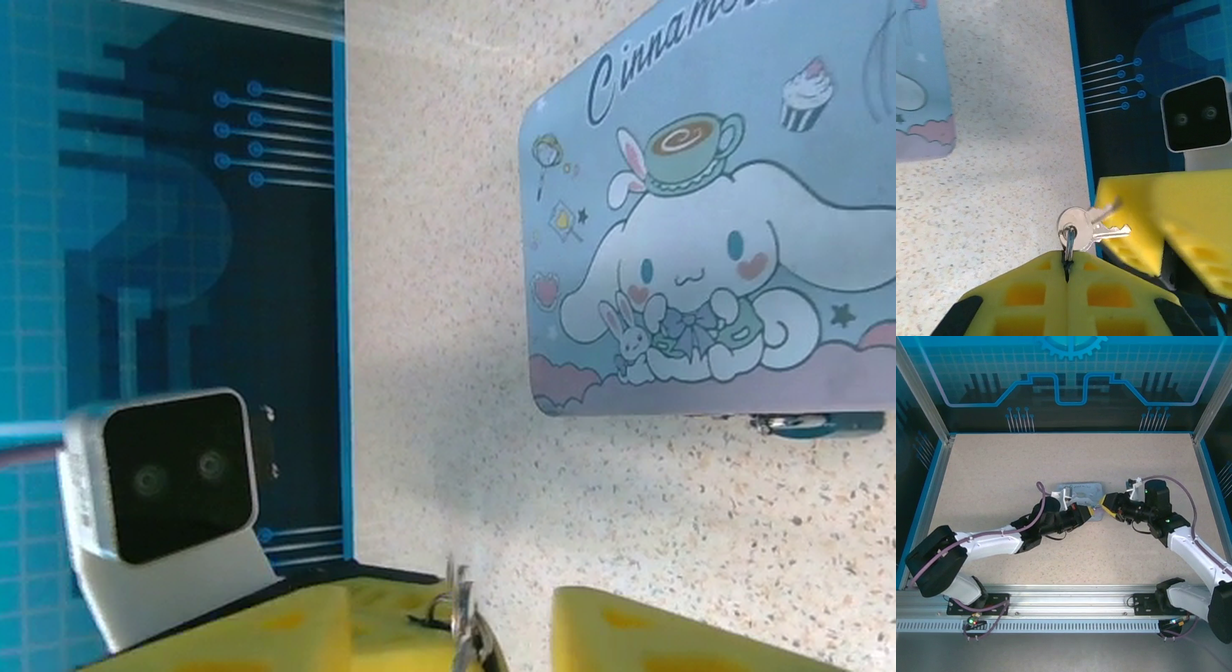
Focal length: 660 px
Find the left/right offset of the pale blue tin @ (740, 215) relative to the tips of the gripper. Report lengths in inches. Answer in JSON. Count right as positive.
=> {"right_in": 3.1}
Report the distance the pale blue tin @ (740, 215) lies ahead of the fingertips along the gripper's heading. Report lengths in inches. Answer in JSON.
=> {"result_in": 4.4}
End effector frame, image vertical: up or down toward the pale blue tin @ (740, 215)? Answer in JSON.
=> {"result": "up"}
